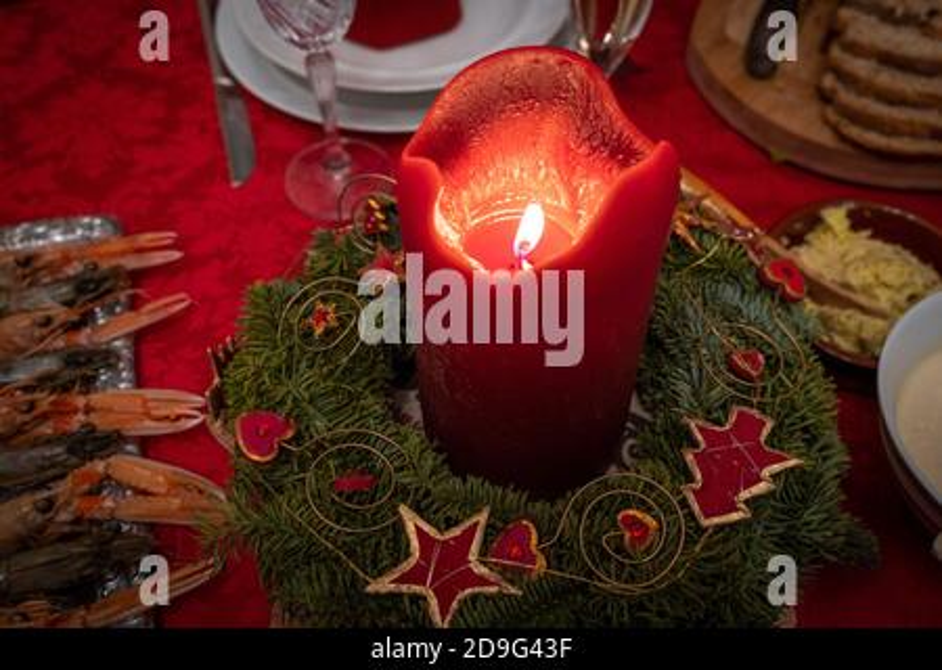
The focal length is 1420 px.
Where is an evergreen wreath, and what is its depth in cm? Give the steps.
Pixel: (576, 537)
Endpoints: (237, 455), (840, 467)
Apparent size = √((840 − 237)² + (467 − 455)²) = 603 px
Real size ≈ 26.0 cm
Distance from the camera = focal length × real size / apparent size = 1420 × 26.0 / 603 = 61.2 cm
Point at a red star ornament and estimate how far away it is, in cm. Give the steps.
Pixel: (442, 566)
Endpoints: (367, 587), (516, 589)
Apparent size = √((516 − 367)² + (589 − 587)²) = 149 px
Real size ≈ 6.0 cm
Distance from the camera = focal length × real size / apparent size = 1420 × 6.0 / 149 = 57.2 cm
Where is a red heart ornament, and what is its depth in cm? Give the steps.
Pixel: (262, 434)
Endpoints: (237, 442), (294, 423)
Apparent size = √((294 − 237)² + (442 − 423)²) = 60 px
Real size ≈ 2.6 cm
Distance from the camera = focal length × real size / apparent size = 1420 × 2.6 / 60 = 61.5 cm
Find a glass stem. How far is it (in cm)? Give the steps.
Pixel: (327, 107)
Endpoints: (317, 49), (340, 176)
Apparent size = √((340 − 317)² + (176 − 49)²) = 129 px
Real size ≈ 7.0 cm
Distance from the camera = focal length × real size / apparent size = 1420 × 7.0 / 129 = 77.1 cm
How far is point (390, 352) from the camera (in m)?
0.67
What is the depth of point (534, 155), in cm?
60.4
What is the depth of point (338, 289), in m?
0.67
